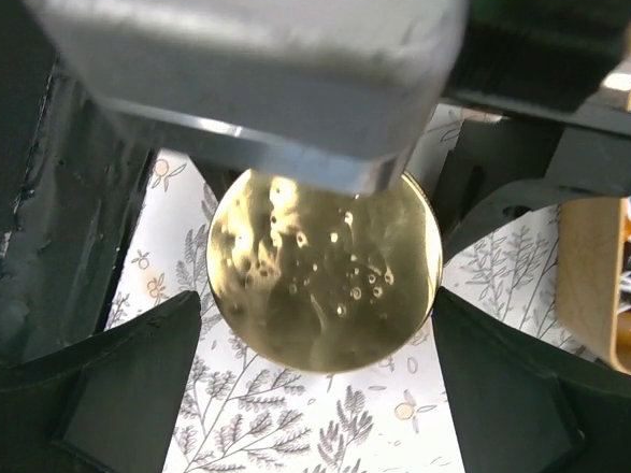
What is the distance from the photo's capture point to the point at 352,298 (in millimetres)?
143

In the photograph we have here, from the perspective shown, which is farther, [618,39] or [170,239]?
[170,239]

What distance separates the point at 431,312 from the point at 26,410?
119 millimetres

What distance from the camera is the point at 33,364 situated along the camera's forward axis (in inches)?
3.25

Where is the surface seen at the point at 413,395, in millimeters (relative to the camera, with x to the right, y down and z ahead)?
(51, 82, 215)

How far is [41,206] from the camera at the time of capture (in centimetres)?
23.3

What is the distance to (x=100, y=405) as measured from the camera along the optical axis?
8.2 centimetres

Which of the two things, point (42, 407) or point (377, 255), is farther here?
point (377, 255)

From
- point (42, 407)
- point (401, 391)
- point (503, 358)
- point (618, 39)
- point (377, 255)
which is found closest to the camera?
point (618, 39)

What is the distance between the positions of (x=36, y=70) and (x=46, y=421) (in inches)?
8.71

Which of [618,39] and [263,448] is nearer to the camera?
[618,39]

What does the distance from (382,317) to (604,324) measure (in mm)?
87

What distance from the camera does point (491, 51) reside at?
0.041m

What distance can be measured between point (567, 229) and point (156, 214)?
0.200 m

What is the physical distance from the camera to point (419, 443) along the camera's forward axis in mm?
218

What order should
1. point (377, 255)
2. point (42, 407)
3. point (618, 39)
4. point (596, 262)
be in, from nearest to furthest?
point (618, 39) < point (42, 407) < point (377, 255) < point (596, 262)

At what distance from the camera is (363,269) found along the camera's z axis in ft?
0.464

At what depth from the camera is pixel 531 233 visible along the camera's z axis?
198 mm

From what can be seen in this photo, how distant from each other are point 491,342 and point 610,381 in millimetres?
28

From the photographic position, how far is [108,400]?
85mm

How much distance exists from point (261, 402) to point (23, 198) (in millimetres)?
173

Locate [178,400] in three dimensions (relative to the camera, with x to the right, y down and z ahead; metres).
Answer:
(-0.042, 0.050, 0.128)

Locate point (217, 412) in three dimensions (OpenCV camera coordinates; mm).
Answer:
(-54, 98, 231)
